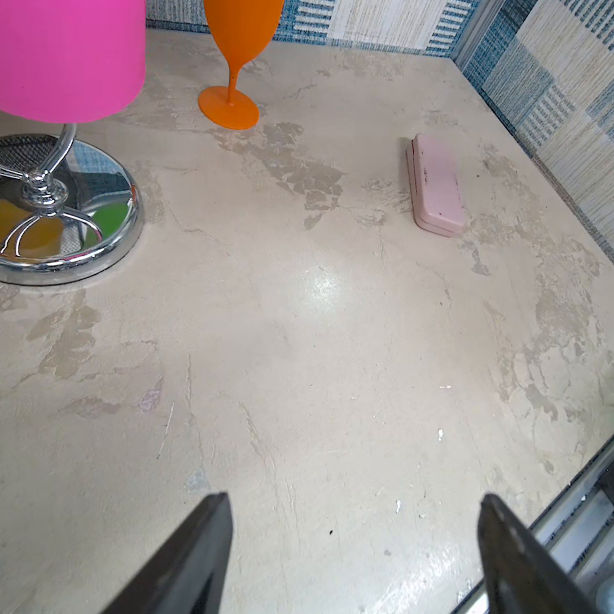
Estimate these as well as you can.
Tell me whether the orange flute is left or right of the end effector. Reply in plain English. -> The answer is left.
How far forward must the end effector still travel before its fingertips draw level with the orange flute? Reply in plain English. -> Close to 39.3 cm.
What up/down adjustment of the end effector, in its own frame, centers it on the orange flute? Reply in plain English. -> That's 13.8 cm up, gripper frame.
